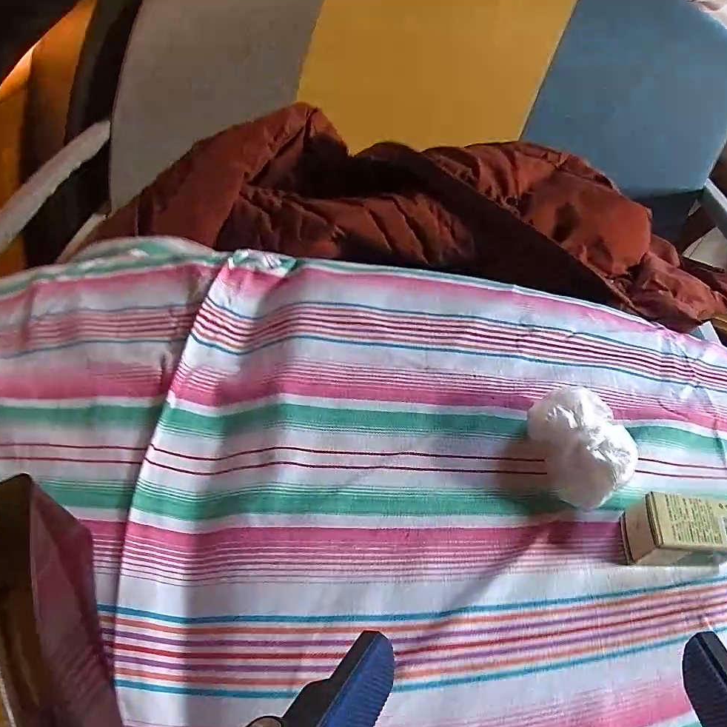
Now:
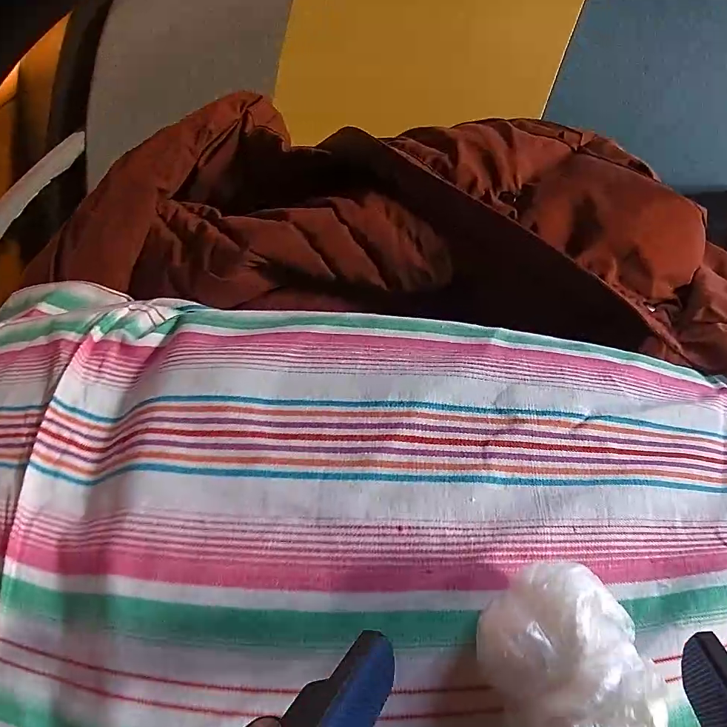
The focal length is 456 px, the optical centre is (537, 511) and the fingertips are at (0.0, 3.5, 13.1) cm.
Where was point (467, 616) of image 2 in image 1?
[517, 421]
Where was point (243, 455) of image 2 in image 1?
[373, 335]
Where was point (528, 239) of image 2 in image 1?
[527, 229]
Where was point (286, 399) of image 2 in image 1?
[395, 309]
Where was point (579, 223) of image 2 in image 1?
[561, 219]
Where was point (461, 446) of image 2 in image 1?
[503, 340]
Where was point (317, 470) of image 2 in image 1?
[422, 345]
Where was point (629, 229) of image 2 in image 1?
[596, 225]
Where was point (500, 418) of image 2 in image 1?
[524, 328]
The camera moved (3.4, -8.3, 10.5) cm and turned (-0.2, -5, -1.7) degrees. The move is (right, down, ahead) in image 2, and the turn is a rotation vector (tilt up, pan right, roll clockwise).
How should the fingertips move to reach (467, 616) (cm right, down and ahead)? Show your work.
Same point in image 1: (517, 421)
Lens distortion: small
Corrected for the turn = (517, 421) rotated by (0.2, 5, 1.7) degrees = (560, 419)
Disparity in y = 419 - 616 = -197 px
Pixels from centre = 419 - 511 = -92 px
Depth = (focal length * move down - pixels from centre * move ahead) / disparity = (456 * (-8.3) - (-92) * 10.5) / (-197) = (-3784.8 - (-966)) / (-197) = -2818.8 / (-197) = 14.3 cm
Right of the camera = (x - centre x) * depth / focal length = (467 - 537) * 14.3 / 456 = -2.2 cm
Down from the camera = (y - centre y) * depth / focal length = (616 - 511) * 14.3 / 456 = 3.3 cm
Offset = (right, down, depth) - fingertips = (-2.2, 3.3, 14.3) - (0.0, 3.5, 13.1) = (-2.2, -0.2, 1.2) cm
Between the fingers? maybe
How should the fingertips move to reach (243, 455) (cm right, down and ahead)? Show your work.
Same point in image 1: (373, 335)
Lens distortion: too large to triangulate
Depth by eye ~ 13.6 cm
Right of the camera ~ -10.3 cm
Down from the camera ~ -2.0 cm
Offset = (right, down, depth) - fingertips = (-10.3, -2.0, 13.6) - (0.0, 3.5, 13.1) = (-10.3, -5.5, 0.5) cm
Between the fingers? no
